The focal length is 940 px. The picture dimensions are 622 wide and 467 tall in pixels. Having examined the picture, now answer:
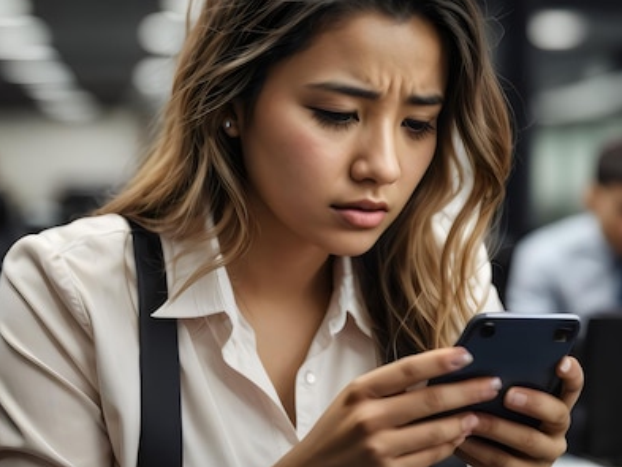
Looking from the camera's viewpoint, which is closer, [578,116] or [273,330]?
[273,330]

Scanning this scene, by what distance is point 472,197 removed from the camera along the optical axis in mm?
1338

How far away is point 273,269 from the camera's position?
1.36m

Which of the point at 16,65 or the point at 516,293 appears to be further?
the point at 16,65

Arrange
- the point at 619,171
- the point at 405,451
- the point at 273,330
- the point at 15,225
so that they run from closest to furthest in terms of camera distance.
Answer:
1. the point at 405,451
2. the point at 273,330
3. the point at 619,171
4. the point at 15,225

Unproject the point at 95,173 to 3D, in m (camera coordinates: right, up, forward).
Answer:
(-4.23, 1.19, 18.80)

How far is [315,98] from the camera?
1.15 m

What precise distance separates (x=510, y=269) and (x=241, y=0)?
168cm

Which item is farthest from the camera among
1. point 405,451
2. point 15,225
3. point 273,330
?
point 15,225

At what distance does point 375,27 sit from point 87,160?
1816 cm

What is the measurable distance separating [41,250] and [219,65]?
328mm

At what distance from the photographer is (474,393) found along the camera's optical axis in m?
0.95

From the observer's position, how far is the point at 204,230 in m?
1.29

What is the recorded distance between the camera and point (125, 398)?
3.84ft

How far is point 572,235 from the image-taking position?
376cm

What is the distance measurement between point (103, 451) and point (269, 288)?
324 millimetres

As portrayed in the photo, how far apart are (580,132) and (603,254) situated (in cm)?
1184

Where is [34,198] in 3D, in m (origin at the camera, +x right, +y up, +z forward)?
(-5.39, 0.69, 18.68)

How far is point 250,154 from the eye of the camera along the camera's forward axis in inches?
49.1

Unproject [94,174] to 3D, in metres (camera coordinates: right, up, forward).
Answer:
(-4.25, 1.16, 18.76)

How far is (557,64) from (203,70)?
11.2m

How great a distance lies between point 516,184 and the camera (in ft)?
20.6

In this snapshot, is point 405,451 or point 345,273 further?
point 345,273
